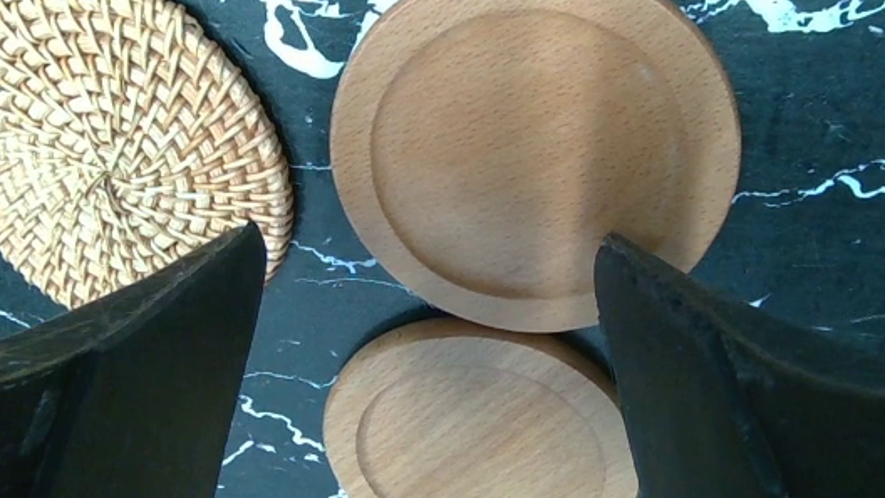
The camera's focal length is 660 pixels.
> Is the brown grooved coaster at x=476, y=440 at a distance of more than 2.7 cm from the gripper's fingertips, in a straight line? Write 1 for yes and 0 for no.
1
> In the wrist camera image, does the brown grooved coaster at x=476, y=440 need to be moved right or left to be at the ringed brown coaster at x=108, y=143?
left
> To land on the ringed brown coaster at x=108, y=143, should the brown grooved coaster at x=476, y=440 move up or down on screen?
up
